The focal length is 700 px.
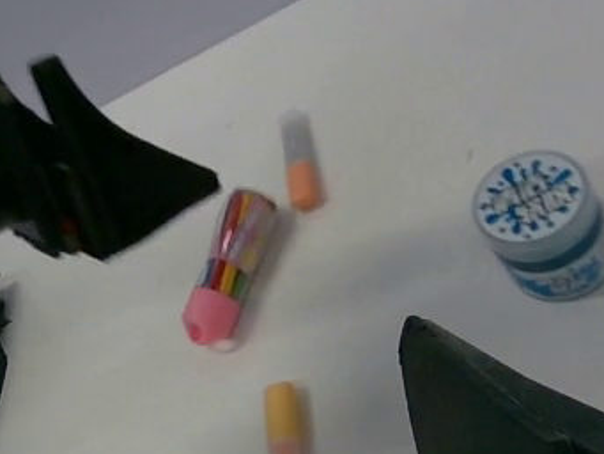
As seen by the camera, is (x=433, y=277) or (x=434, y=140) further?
(x=434, y=140)

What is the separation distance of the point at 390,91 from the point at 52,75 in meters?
0.367

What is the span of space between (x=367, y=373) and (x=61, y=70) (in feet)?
0.950

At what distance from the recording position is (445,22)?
0.626 m

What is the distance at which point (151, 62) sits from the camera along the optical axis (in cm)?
83.9

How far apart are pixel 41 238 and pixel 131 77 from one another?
560 mm

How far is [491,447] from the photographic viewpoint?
0.102 metres

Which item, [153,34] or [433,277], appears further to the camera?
[153,34]

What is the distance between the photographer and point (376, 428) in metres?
0.457

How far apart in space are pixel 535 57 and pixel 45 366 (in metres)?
0.528

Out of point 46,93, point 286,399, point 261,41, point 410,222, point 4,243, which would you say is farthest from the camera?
point 4,243

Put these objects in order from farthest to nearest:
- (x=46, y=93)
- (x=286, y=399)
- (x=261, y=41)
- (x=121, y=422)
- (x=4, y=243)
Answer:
(x=4, y=243) → (x=261, y=41) → (x=121, y=422) → (x=286, y=399) → (x=46, y=93)

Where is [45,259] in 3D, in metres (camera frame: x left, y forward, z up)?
(0.298, 0.780, -0.038)

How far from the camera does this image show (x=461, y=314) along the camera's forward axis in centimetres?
46.9

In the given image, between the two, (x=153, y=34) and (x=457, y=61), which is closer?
(x=457, y=61)

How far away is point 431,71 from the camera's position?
603 mm

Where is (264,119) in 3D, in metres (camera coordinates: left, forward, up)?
(0.038, 0.692, 0.106)

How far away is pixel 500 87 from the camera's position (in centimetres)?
55.3

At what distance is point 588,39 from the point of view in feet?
1.750

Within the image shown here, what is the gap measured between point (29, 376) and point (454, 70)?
0.500 m

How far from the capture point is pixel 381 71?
2.091 feet

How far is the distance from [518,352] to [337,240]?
17.5 cm

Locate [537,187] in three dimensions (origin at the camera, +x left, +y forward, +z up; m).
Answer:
(-0.131, 0.407, 0.022)
